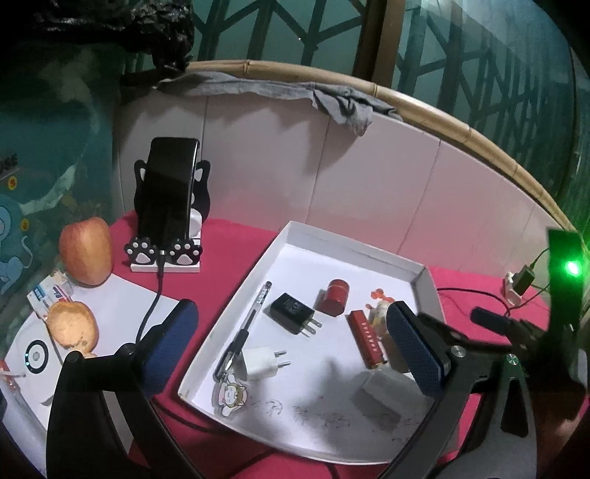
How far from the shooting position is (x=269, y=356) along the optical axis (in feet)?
0.597

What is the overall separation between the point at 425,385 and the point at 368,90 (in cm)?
38.4

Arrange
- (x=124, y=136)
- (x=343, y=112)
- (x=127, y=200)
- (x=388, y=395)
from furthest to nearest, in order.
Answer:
(x=127, y=200) > (x=124, y=136) > (x=343, y=112) > (x=388, y=395)

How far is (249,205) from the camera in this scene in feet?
1.257

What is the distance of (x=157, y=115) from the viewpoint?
0.974ft

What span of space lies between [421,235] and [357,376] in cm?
30.9

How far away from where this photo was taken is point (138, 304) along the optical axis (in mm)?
215

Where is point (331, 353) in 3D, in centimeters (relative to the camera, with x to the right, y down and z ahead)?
(4.2, 12.0, 22.2)

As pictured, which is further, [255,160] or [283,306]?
[255,160]

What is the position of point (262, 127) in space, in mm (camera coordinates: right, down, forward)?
(-45, -175, 315)

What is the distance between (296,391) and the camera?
179mm

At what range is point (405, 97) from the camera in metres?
0.297

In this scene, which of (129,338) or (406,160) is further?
(406,160)

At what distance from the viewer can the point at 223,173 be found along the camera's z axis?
0.355 meters

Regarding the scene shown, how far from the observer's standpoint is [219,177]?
0.359 metres

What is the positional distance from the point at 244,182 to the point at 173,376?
0.301 metres

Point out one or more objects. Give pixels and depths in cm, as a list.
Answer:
- cat-paw stand [185,252]: 26.2 cm
- pen [245,324]: 23.0 cm
- red lighter [367,339]: 23.0 cm
- red cylinder [334,297]: 25.9 cm
- grey block [380,396]: 16.4 cm
- white plug [260,363]: 17.4 cm

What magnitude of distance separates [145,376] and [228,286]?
0.226 metres
